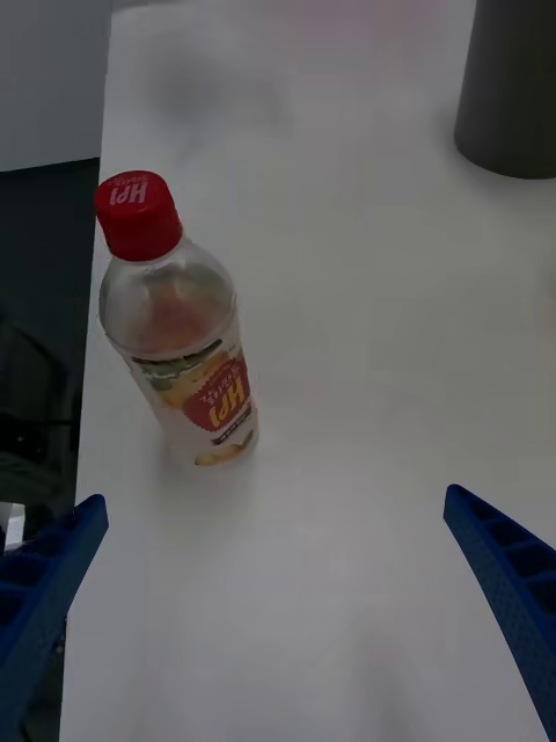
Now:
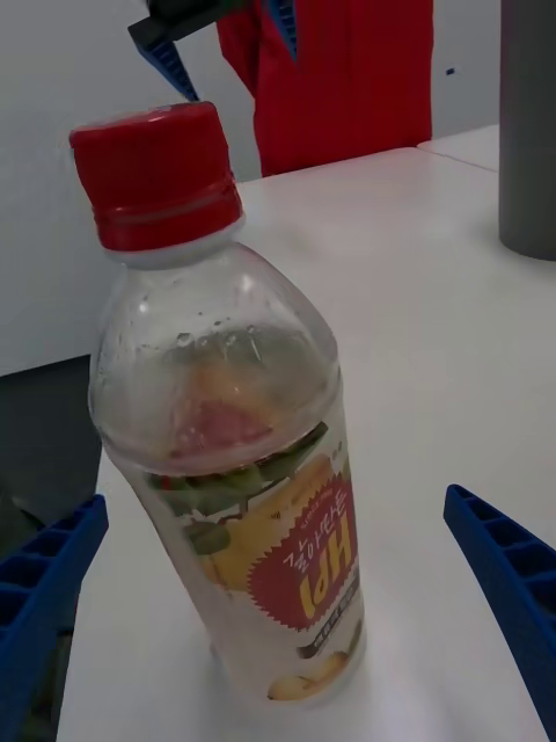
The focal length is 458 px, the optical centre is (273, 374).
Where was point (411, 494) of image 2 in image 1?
[308, 359]
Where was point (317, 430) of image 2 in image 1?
[218, 341]
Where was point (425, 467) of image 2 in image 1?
[323, 341]
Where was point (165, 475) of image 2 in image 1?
[139, 358]
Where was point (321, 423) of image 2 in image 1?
[218, 339]
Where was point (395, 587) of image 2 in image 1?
[281, 415]
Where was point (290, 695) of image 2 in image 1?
[207, 463]
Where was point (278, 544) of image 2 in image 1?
[196, 392]
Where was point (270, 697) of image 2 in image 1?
[196, 463]
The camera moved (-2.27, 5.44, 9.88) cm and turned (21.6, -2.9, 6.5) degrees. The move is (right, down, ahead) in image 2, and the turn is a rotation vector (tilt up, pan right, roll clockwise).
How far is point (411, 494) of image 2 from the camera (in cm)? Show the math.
In image 1: (308, 359)
Lens distortion: small
With the camera's turn undone = (308, 359) rotated by (-21.6, 2.9, -6.5) degrees = (343, 533)
Shift in x = 343 - 411 = -68 px
Pixels from centre = 343 - 273 = 70 px
Depth = (focal length * move right - pixels from centre * move ahead) / shift = (458 * (-2.27) - 70 * 9.88) / (-68) = (-1039.66 - 691.6) / (-68) = -1731.26 / (-68) = 25.5 cm
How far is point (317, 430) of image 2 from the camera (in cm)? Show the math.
In image 1: (218, 341)
Lens distortion: small
With the camera's turn undone = (218, 341) rotated by (-21.6, 2.9, -6.5) degrees = (246, 523)
Shift in y = 523 - 430 = 93 px
Pixels from centre = 523 - 374 = 149 px
Depth = (focal length * move down - pixels from centre * move ahead) / shift = (458 * 5.44 - 149 * 9.88) / 93 = (2491.52 - 1472.12) / 93 = 1019.4 / 93 = 11.0 cm
